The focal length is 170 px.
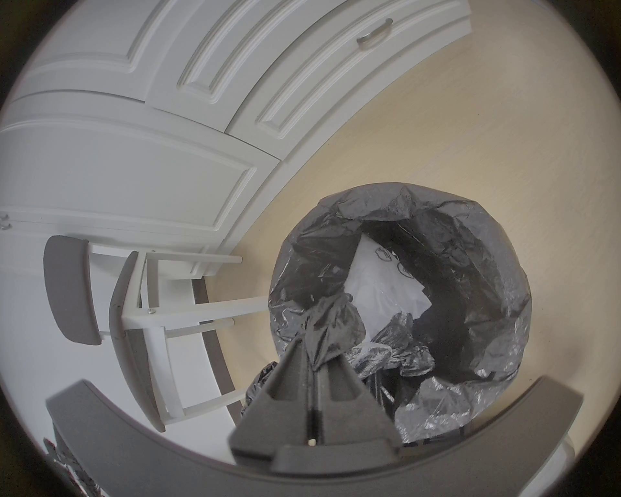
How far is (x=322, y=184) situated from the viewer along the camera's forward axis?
45.4 centimetres

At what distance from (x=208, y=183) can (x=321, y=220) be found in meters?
0.414

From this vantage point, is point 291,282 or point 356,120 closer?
point 291,282

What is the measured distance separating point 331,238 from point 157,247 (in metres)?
0.680

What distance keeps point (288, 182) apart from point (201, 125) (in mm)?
320

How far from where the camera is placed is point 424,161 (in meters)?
0.287

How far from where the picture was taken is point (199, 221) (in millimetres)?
504

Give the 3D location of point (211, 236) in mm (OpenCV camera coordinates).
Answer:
(-388, -48, 598)

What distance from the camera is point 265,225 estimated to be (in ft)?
2.001

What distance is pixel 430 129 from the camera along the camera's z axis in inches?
10.67

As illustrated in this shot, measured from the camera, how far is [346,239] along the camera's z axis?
0.601 feet

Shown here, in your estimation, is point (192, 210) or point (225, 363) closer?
point (192, 210)

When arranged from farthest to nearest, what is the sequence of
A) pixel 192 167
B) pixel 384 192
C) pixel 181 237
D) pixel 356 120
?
pixel 181 237
pixel 356 120
pixel 192 167
pixel 384 192

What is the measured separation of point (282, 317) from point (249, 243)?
21.92 inches

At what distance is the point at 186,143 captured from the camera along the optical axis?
0.280 meters

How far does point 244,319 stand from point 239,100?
2.514 ft

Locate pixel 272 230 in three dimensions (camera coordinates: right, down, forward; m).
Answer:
(-0.132, -0.064, 0.580)

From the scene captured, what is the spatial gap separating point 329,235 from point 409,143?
1.084 ft

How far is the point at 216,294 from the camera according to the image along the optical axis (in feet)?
2.963

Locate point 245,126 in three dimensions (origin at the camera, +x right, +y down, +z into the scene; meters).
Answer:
(-0.145, -0.277, 0.312)

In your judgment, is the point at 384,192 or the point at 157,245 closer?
the point at 384,192

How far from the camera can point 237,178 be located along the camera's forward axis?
0.433m

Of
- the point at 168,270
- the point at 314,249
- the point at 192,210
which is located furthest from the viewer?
the point at 168,270
